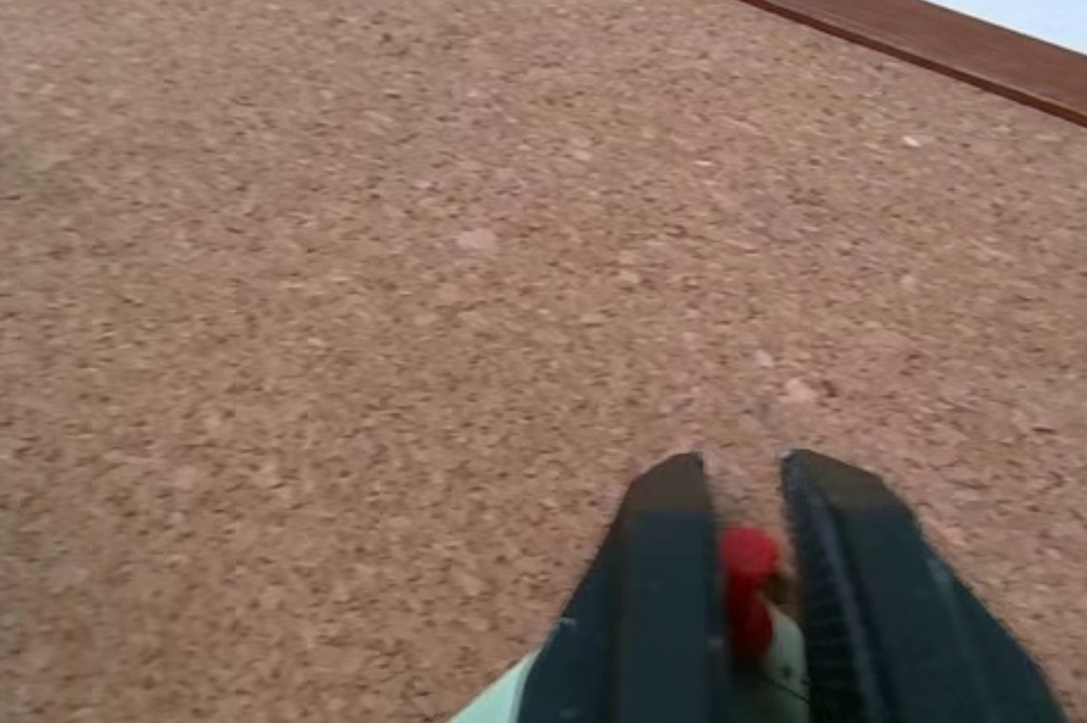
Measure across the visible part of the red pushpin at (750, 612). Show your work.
Actual size ≈ 1.4 cm
Edge pixels: (750, 526), (750, 661)
Size in the image = 661 − 526 = 135 px
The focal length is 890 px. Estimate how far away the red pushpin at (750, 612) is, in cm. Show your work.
Depth = focal length × actual size ÷ size in the image = 890 × 1.4 ÷ 135 = 9.2 cm
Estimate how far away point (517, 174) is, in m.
0.14
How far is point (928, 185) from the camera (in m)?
0.14
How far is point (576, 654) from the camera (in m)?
0.07
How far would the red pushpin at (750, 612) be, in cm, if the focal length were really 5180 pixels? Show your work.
Depth = focal length × actual size ÷ size in the image = 5180 × 1.4 ÷ 135 = 53.7 cm
